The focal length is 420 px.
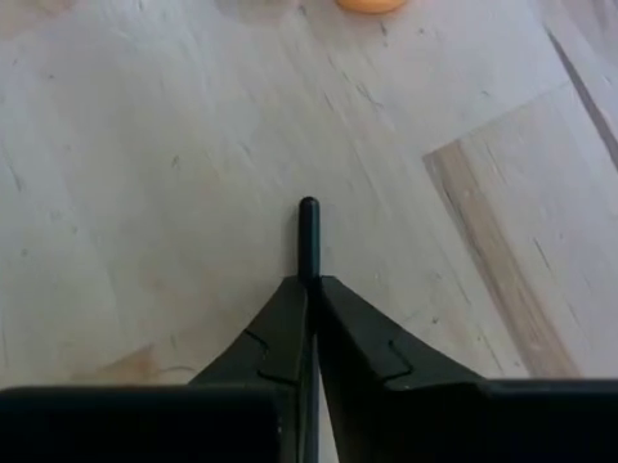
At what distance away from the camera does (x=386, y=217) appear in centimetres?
11.2

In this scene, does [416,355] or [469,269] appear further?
[469,269]

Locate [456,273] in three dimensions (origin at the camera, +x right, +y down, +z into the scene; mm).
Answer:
(39, 11, 113)

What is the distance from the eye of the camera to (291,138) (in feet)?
0.366

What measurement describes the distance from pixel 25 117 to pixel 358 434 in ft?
0.381

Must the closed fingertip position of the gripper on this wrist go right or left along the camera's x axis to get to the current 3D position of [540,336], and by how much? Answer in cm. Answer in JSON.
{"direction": "right", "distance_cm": 5.8}

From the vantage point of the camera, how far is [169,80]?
111mm

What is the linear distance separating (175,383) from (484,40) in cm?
12.3

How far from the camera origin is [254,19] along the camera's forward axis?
0.111m

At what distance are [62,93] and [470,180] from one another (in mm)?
113

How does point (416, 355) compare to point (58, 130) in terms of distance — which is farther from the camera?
point (58, 130)

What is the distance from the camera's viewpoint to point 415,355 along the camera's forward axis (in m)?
0.067

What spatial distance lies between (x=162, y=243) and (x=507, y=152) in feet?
0.310

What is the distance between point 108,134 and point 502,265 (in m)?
0.111

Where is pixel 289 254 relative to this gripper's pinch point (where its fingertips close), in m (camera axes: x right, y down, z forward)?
(-0.008, -0.013, 0.002)

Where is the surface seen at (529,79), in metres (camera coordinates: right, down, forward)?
(0.057, -0.040, 0.112)

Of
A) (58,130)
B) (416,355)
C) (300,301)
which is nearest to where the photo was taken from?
(416,355)

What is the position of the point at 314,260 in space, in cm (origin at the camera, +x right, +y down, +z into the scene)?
(0.1, 0.7, 10.8)

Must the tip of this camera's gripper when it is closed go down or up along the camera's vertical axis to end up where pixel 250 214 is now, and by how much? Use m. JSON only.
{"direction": "up", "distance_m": 0.023}

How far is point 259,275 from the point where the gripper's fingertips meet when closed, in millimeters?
18

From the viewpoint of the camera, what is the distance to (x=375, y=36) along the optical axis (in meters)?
0.111

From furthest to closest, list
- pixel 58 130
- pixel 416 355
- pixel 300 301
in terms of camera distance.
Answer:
pixel 58 130
pixel 300 301
pixel 416 355

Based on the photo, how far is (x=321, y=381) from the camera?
0.107 metres

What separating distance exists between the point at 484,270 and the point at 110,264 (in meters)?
0.101

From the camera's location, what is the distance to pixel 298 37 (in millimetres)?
111

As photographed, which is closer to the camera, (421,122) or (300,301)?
(300,301)

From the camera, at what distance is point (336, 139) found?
0.366ft
